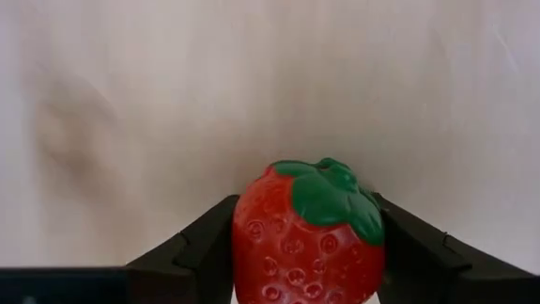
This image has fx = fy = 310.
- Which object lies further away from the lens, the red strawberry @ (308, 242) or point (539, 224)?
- Point (539, 224)
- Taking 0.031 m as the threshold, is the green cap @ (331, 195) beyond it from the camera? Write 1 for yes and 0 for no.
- 1
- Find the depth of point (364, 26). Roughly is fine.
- 0.09 m
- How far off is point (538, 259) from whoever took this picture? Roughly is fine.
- 0.09 m
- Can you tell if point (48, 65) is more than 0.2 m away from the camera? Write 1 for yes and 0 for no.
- 0
